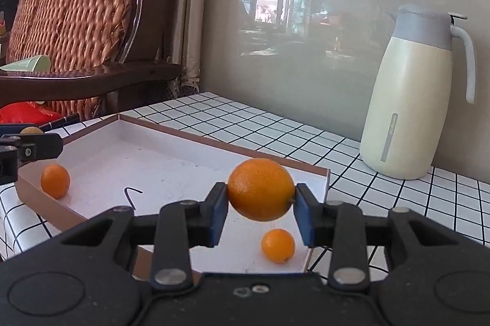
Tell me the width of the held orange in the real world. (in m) 0.032
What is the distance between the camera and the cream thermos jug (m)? 0.409
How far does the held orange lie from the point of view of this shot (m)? 0.263
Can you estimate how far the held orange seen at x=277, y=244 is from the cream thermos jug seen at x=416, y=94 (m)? 0.302
